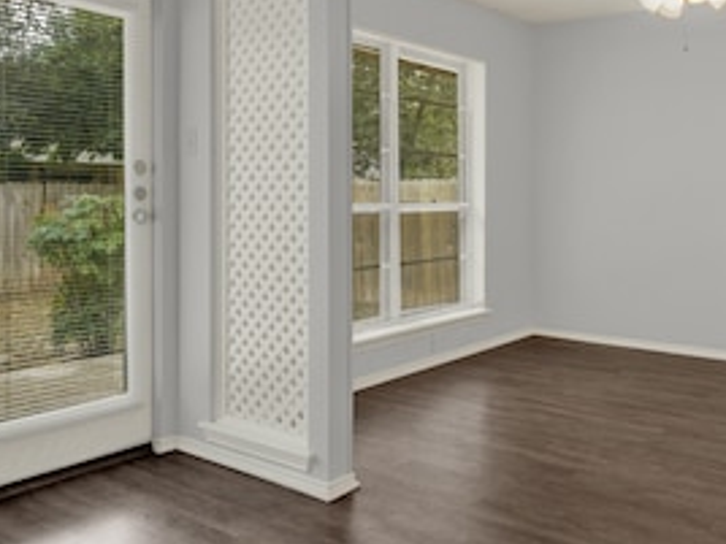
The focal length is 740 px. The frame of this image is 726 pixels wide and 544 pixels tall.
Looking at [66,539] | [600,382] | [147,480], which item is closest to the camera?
[66,539]

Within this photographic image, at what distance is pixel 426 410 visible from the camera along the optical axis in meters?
4.23

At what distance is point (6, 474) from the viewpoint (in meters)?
3.15

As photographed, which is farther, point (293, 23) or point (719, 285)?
point (719, 285)

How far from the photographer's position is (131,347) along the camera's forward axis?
11.5 ft

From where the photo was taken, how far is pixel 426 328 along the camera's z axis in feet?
16.9

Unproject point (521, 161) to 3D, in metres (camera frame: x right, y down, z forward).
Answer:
(1.33, -0.94, 6.00)

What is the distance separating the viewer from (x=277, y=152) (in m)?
3.12

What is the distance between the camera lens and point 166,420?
3613mm

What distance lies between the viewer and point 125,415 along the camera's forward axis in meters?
3.51

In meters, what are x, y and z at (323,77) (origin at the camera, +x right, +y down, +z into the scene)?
(-0.15, -0.78, 2.86)

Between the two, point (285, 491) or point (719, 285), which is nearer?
point (285, 491)

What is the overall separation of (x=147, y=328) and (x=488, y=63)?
336cm

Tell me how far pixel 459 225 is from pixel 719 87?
2167 millimetres

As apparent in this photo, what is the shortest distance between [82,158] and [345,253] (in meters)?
1.24

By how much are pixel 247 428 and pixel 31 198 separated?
133cm

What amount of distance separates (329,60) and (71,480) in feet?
6.69

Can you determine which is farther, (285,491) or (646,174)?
(646,174)

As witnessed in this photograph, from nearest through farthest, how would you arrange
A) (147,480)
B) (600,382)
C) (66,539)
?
(66,539), (147,480), (600,382)

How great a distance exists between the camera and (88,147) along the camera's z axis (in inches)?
128

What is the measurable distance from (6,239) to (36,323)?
376 millimetres

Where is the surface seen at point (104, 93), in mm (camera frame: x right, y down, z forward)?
(-1139, -810, 3285)

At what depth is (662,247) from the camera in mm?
5478
